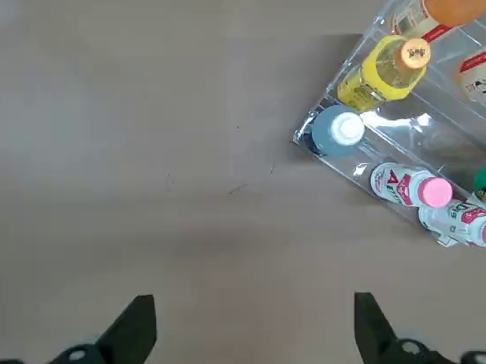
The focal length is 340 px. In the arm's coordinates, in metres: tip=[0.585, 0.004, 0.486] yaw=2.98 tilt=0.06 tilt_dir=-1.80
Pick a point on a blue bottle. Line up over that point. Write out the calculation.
Blue bottle: pixel (334, 133)
Where the gripper would land: (272, 191)
Error right in the picture ≈ 0.079 m
Error up in the picture ≈ 0.091 m
Picture right, in the arm's axes = (cos(yaw), sin(yaw)) = (cos(2.98), sin(2.98)) = (-0.987, 0.161)
Picture up, in the arm's axes = (-sin(yaw), cos(yaw)) = (-0.161, -0.987)
Move = error right · picture right + error up · picture up = 0.079 · (-0.987, 0.161) + 0.091 · (-0.161, -0.987) = (-0.093, -0.077) m
Target = tip + move = (0.585, 0.004) + (-0.093, -0.077) = (0.492, -0.073) m
Distance to move = √((-0.093)² + (-0.077)²) = 0.121 m
Lined up before moving (within 0.02 m)? 0.121 ≥ 0.02, so no
